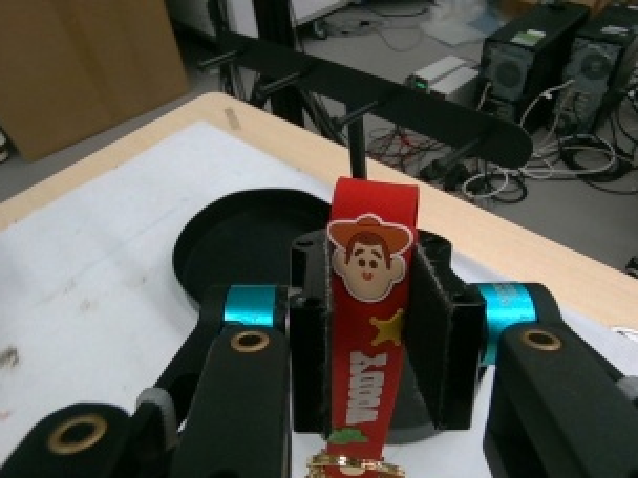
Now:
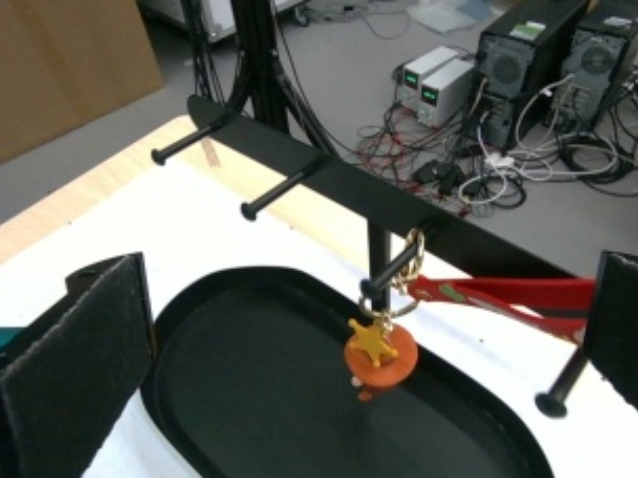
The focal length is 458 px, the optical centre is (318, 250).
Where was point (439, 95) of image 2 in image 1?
[446, 99]
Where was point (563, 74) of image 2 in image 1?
[564, 79]
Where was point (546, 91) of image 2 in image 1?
[547, 94]
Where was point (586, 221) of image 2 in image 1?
[584, 215]
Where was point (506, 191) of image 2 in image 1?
[507, 187]
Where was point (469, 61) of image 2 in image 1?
[476, 69]
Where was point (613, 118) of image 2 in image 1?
[613, 122]
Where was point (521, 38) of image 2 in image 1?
[522, 44]
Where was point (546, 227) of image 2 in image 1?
[545, 220]
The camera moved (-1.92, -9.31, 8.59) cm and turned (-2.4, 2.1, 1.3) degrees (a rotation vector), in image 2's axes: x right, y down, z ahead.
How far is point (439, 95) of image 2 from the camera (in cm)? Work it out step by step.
Same point in image 1: (446, 99)
Lens distortion: small
Without the rotation = (446, 99) rotated by (2.4, -2.1, -1.3) degrees = (426, 76)
Disparity in y = 76 - 95 = -19 px
Pixels from centre = 76 - 250 = -174 px
Depth = (focal length * move down - pixels from centre * move ahead) / disparity = (458 * (-9.31) - (-174) * 8.59) / (-19) = (-4263.98 - (-1494.66)) / (-19) = -2769.32 / (-19) = 145.8 cm
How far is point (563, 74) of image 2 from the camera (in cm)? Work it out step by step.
Same point in image 1: (564, 79)
Lens distortion: small
Without the rotation = (564, 79) rotated by (2.4, -2.1, -1.3) degrees = (543, 55)
Disparity in x = 543 - 563 = -20 px
Pixels from centre = 543 - 318 = 225 px
Depth = (focal length * move right - pixels from centre * move ahead) / disparity = (458 * (-1.92) - 225 * 8.59) / (-20) = (-879.36 - 1932.75) / (-20) = -2812.11 / (-20) = 140.6 cm
